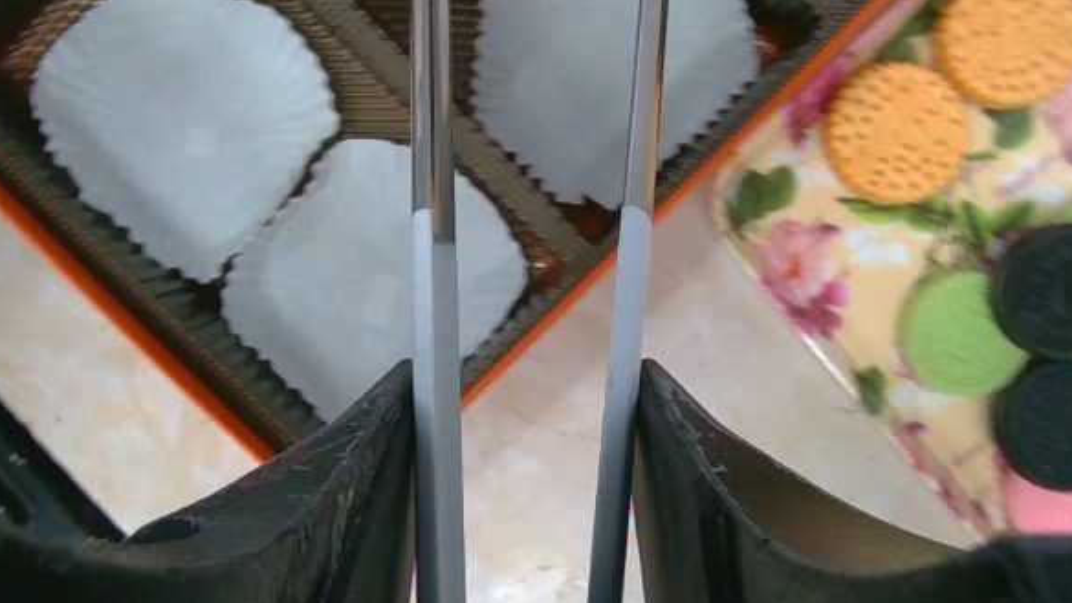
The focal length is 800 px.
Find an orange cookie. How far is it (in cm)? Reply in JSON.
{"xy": [1012, 21], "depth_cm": 26.3}
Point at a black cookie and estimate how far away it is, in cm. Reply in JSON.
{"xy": [1067, 420], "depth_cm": 26.8}
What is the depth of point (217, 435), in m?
0.28
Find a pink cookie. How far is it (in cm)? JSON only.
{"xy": [1045, 512], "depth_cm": 28.3}
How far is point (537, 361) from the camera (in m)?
0.28
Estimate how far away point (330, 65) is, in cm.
26.5
